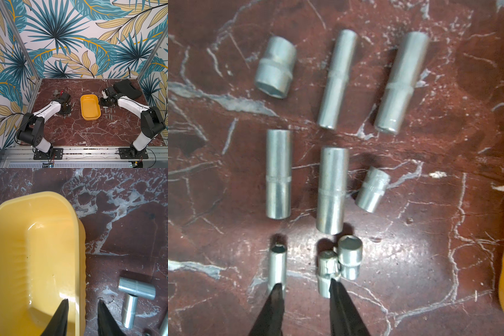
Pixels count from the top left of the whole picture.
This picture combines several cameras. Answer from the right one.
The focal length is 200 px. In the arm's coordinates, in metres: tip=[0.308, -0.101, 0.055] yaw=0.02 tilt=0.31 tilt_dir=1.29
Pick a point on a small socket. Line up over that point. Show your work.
Small socket: pixel (277, 268)
Where the gripper would land: (302, 246)
Offset right in the image ≈ -0.016 m
Offset up in the image ≈ -0.010 m
Image right, in the arm's axes = (cos(yaw), sin(yaw)) = (cos(0.02), sin(0.02)) = (1.000, 0.020)
Image up, in the arm's axes = (-sin(yaw), cos(yaw)) = (-0.020, 1.000)
Move = offset right · image right + offset up · image up = -0.016 · (1.000, 0.020) + (-0.010) · (-0.020, 1.000) = (-0.016, -0.010) m
Target = tip + move = (0.308, -0.101) + (-0.016, -0.010) = (0.292, -0.111) m
Distance to move = √((-0.016)² + (-0.010)²) = 0.019 m
Lined up before moving (within 0.02 m)? 0.019 < 0.02, so yes
